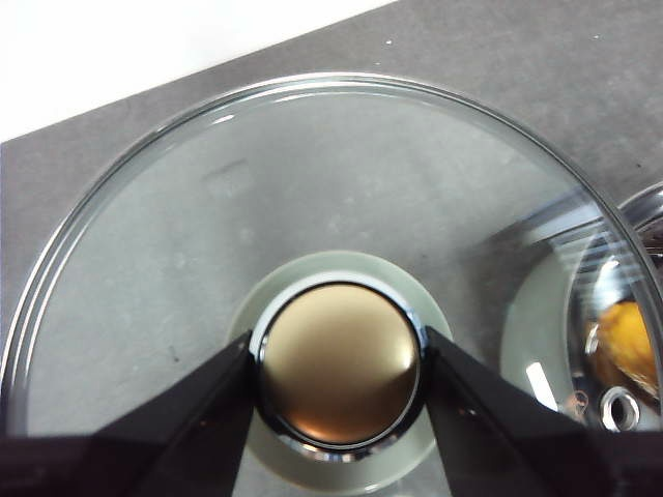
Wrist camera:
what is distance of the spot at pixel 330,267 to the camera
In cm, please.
roughly 12.3 cm
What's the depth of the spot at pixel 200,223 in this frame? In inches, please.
roughly 18.2 in
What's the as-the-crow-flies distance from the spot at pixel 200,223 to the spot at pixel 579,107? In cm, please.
roughly 39.5 cm
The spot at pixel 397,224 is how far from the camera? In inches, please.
roughly 17.7 in
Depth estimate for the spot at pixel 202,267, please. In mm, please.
roughly 445 mm
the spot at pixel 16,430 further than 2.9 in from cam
yes
